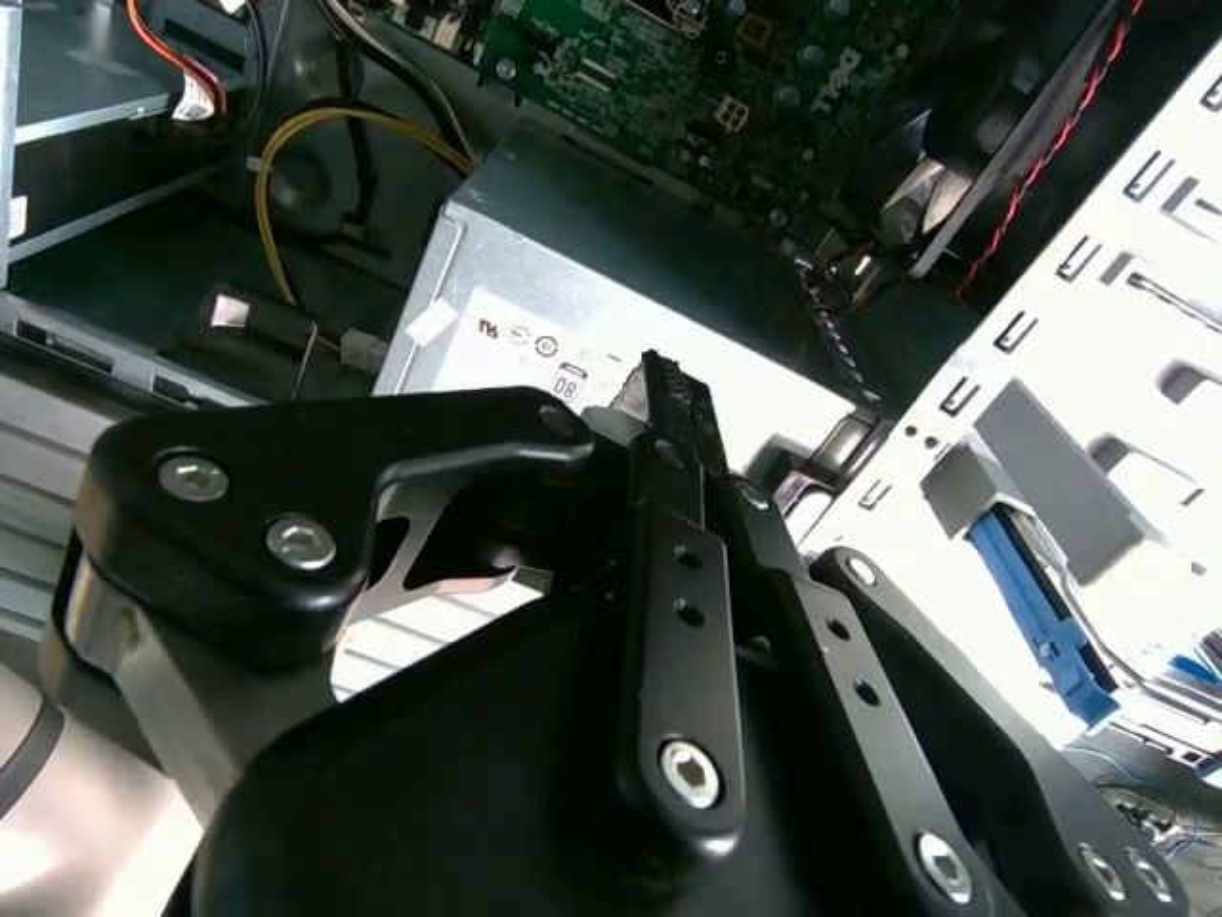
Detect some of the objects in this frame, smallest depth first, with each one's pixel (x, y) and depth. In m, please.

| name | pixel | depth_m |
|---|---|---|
| silver metal power supply | [552, 268] | 0.206 |
| yellow cable | [293, 127] | 0.284 |
| green circuit board | [760, 107] | 0.308 |
| blue plastic latch | [1058, 642] | 0.310 |

